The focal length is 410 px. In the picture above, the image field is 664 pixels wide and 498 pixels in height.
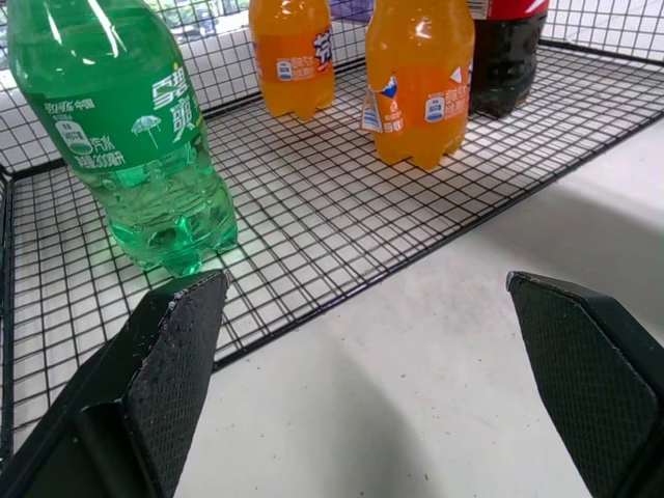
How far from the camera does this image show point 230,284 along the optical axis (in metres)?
0.212

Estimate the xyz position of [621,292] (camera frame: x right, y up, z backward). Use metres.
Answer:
(0.125, -0.018, -0.174)

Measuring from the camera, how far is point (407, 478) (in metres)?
0.131

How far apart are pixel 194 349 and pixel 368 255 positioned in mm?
142

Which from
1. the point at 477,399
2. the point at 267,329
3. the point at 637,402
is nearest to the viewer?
the point at 637,402

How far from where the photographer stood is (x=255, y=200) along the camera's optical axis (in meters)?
0.269

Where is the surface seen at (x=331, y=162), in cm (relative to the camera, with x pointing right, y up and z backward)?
(0.0, 6.2, -29.3)

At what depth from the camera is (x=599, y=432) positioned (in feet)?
0.223

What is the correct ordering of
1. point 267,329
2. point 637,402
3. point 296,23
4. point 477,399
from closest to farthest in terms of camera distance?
point 637,402
point 477,399
point 267,329
point 296,23

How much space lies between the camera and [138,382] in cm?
6.0

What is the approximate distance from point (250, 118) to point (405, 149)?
0.172m

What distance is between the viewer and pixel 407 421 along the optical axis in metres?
0.145

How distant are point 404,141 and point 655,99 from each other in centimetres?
20.1

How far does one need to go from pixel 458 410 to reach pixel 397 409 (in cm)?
2.1

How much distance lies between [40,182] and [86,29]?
0.753 feet

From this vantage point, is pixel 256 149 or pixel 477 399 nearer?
pixel 477 399

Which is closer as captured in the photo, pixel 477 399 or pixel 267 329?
pixel 477 399

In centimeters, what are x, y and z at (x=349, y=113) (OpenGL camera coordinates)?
(1.5, 11.7, -35.2)

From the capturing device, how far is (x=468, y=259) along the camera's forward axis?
20.1 centimetres

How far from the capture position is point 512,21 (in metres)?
0.257

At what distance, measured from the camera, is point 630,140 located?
26.2cm

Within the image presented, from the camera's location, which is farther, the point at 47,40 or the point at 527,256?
the point at 527,256

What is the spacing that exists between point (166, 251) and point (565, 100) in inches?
12.22
